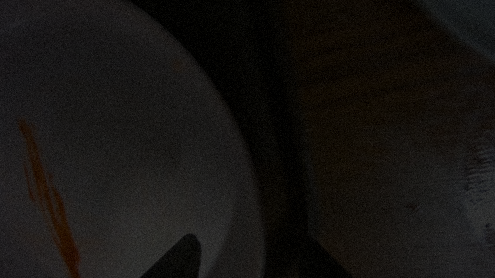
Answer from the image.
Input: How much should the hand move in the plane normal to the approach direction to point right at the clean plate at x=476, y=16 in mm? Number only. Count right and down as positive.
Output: (73, -71)
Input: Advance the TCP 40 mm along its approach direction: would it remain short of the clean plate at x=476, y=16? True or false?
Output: false
